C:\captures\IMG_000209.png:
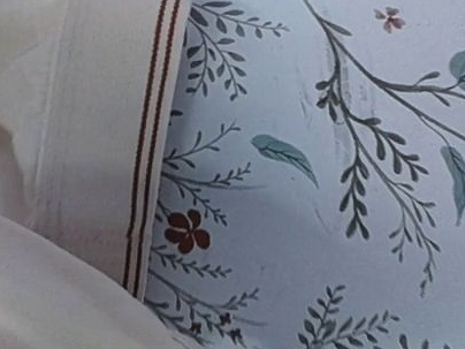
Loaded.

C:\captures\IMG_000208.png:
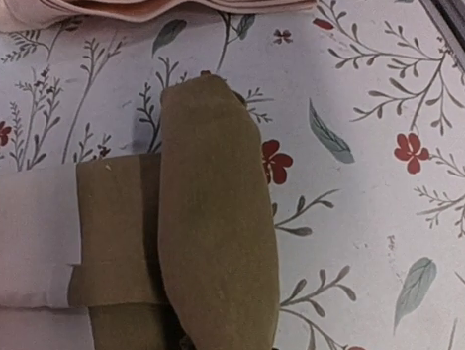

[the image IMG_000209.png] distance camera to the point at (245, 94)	12.3cm
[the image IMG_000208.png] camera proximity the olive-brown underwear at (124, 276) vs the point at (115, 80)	The olive-brown underwear at (124, 276)
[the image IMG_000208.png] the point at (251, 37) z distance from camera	15.3cm
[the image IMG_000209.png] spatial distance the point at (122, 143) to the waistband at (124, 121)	0.6cm
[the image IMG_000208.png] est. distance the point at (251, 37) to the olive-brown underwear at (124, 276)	11.9cm
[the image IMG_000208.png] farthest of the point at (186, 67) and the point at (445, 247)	The point at (186, 67)
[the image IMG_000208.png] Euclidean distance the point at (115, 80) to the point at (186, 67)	3.3cm
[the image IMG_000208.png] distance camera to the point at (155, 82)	14.1cm
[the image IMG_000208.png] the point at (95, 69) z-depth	14.5cm
